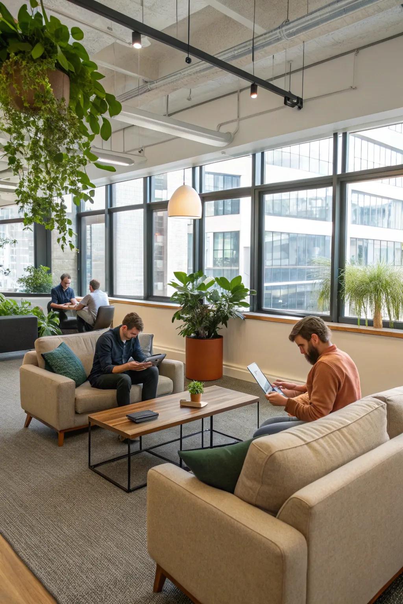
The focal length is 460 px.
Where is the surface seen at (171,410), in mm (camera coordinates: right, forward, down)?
(-222, 3375, 802)

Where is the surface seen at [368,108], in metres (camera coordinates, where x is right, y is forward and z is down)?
(1.61, 4.41, -1.87)

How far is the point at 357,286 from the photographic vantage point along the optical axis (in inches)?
185

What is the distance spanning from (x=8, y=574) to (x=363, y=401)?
6.14 ft

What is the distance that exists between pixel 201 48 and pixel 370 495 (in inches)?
172

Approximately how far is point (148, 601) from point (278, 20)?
4.27 metres

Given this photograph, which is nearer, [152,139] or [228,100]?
[228,100]

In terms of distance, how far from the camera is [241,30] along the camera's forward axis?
4320mm

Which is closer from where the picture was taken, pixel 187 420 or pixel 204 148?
pixel 187 420

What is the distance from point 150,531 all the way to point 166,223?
19.8ft

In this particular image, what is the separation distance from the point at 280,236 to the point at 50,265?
5971mm

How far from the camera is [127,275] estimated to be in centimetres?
838

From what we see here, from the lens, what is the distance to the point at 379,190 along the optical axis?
483 centimetres

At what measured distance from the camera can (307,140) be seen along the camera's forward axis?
17.6 ft

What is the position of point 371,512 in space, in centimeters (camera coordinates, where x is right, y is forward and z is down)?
(64, 172, 79)

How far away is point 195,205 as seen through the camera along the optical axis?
209 inches

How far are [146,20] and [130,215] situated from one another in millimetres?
4165

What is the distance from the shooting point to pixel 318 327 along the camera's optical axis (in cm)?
265

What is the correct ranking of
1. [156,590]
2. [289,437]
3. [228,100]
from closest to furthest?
1. [289,437]
2. [156,590]
3. [228,100]

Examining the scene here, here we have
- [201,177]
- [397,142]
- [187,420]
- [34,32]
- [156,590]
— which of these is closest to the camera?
[34,32]

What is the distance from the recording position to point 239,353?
6.01 metres

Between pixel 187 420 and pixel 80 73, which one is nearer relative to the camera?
pixel 80 73

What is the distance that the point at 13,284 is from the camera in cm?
1143
